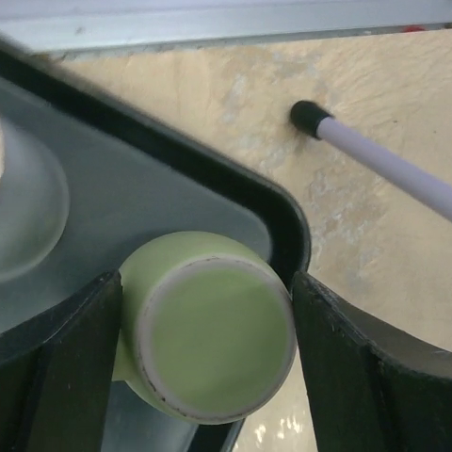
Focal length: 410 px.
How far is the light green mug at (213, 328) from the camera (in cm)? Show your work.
True size: about 5.6 cm
Opposite edges: (121, 322), (294, 334)
Size in the image = sqrt((294 - 121)^2 + (334 - 322)^2) = 173 px
Distance = focal length * true size / size in the image = 410 * 5.6 / 173 = 13.3 cm
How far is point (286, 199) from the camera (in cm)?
23.4
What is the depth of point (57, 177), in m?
0.225
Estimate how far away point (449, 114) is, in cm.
29.4
